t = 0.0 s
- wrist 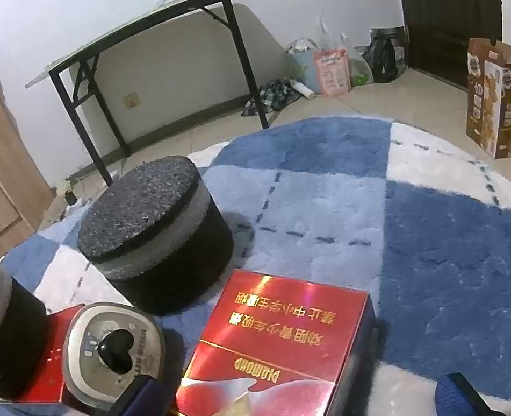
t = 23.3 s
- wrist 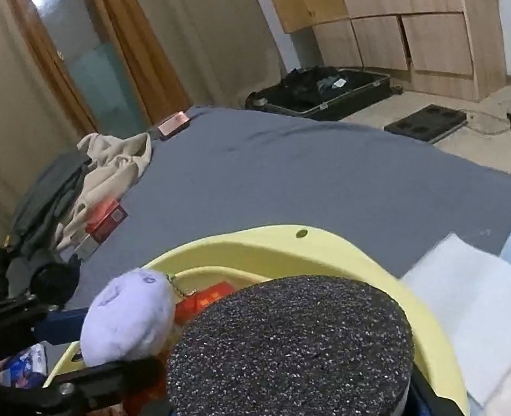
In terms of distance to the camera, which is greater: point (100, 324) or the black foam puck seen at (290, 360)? point (100, 324)
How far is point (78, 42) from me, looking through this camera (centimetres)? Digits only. 168.2
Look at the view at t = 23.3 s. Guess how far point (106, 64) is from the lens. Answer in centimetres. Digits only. 182.1
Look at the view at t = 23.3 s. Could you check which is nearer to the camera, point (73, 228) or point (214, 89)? point (73, 228)
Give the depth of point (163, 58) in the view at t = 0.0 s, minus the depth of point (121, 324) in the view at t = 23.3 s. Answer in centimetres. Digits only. 163.9
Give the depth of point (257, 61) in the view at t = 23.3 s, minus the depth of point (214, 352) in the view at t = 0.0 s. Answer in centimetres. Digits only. 207.5
